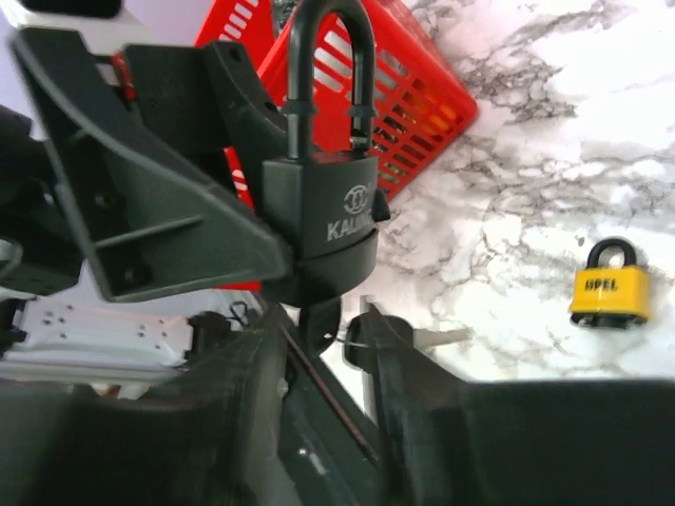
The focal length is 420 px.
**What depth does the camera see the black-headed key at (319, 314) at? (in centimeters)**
Around 15.3 cm.

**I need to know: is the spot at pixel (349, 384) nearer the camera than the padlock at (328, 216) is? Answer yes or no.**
No.

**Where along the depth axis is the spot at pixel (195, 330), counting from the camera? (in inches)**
Close to 23.4 in.

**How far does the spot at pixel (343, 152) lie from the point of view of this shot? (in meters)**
Roughly 0.153 m.

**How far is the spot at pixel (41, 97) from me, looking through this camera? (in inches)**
Approximately 5.5 in.

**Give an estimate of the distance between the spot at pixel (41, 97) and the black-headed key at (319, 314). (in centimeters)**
I'd say 12.2 cm.

